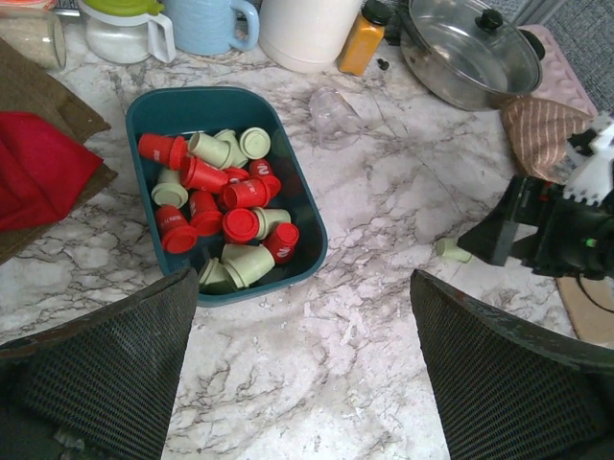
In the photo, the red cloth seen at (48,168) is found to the left of the gripper.
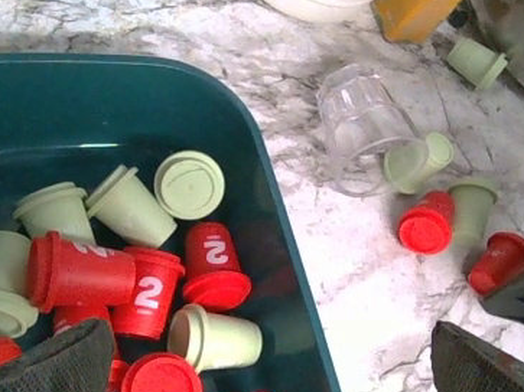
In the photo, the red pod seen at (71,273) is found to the left of the gripper.
